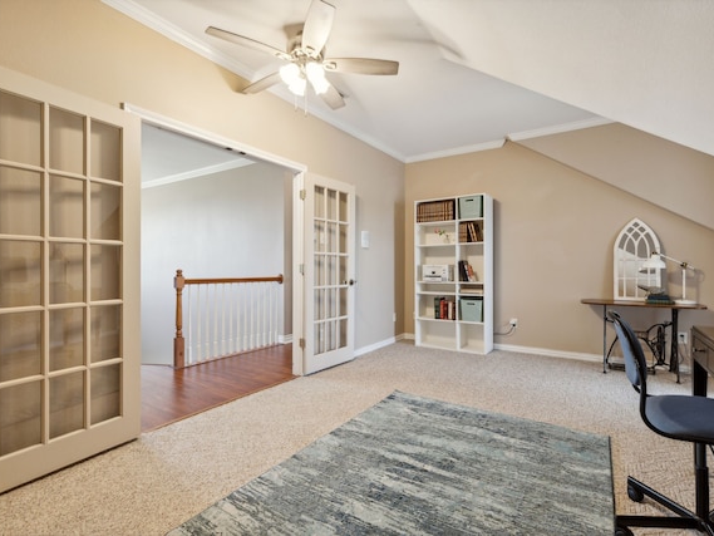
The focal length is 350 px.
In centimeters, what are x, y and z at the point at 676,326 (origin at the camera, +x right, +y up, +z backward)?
(307, -57, -334)

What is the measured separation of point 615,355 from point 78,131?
16.5 feet

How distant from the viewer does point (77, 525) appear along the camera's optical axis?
146cm

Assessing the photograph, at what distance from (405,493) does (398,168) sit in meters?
4.25

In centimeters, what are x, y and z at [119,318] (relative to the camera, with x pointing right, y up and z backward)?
(-140, -30, -212)

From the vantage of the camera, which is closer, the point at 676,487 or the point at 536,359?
the point at 676,487

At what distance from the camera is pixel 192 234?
6201mm

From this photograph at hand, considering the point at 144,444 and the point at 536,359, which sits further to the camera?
the point at 536,359

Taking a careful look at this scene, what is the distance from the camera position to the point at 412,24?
7.52 ft

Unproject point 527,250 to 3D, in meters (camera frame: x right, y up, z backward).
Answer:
(2.09, 0.21, -4.29)

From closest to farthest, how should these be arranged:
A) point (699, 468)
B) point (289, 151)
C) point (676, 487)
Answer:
1. point (699, 468)
2. point (676, 487)
3. point (289, 151)

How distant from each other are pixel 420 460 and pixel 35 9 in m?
3.10

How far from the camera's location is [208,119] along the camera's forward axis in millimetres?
2640

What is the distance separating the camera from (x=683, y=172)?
3.40 metres

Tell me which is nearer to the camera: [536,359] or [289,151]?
[289,151]

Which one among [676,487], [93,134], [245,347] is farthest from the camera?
[245,347]

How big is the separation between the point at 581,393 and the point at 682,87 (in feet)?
7.59

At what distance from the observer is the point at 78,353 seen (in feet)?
6.44

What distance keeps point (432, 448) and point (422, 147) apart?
382cm

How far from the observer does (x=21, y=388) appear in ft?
5.80

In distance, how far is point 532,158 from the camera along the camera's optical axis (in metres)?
4.25

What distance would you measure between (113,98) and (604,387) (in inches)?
168

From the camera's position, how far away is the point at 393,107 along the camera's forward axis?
11.7ft
